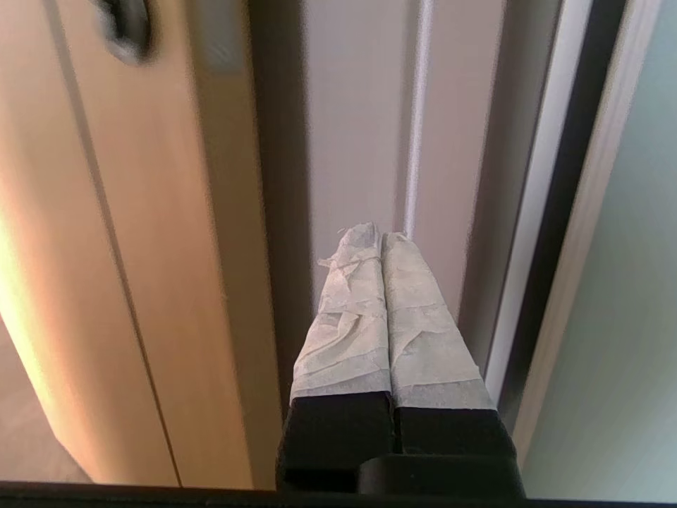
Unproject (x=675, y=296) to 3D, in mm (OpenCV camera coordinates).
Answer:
(208, 26, 280)

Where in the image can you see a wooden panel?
(113, 232)

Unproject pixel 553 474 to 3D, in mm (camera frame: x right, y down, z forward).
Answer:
(188, 192, 394)

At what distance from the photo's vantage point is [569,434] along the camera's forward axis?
14.51 inches

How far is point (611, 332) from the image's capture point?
1.039 feet

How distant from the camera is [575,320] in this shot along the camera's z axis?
0.33 meters

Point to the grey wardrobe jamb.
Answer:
(360, 127)

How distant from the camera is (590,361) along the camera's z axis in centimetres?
33.4

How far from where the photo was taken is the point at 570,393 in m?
0.35

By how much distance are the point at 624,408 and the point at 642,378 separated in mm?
31

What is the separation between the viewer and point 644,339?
30.3 centimetres

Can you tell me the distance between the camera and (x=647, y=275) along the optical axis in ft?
0.94

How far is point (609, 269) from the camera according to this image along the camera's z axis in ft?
0.99

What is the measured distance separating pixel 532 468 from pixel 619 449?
8.9 cm
